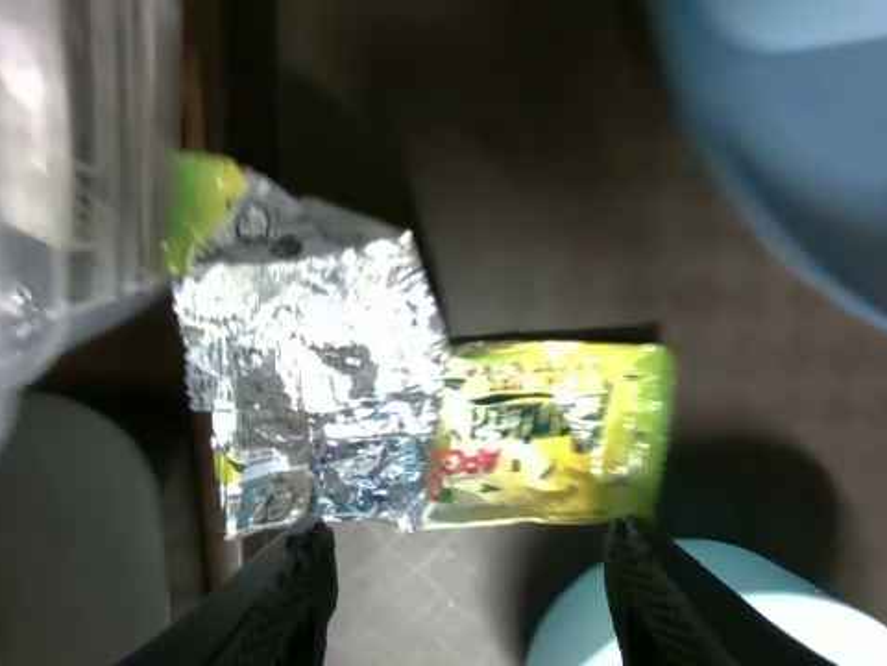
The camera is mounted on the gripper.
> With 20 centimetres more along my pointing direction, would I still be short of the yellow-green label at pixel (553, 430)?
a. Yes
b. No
b. No
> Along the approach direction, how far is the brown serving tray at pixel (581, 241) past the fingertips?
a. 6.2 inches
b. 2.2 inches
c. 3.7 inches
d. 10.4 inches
c. 3.7 inches
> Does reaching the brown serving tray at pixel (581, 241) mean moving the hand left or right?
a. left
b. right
b. right
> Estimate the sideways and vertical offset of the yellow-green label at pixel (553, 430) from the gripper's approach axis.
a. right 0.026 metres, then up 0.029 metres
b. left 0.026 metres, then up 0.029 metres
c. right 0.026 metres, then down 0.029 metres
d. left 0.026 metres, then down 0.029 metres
c. right 0.026 metres, then down 0.029 metres
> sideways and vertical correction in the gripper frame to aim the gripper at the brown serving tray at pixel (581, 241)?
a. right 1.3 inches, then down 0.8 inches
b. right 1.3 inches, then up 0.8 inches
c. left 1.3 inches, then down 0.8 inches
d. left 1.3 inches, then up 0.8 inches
b. right 1.3 inches, then up 0.8 inches
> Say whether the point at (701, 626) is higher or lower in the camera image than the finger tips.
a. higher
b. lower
b. lower
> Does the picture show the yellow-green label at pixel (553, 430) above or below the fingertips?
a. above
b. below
a. above
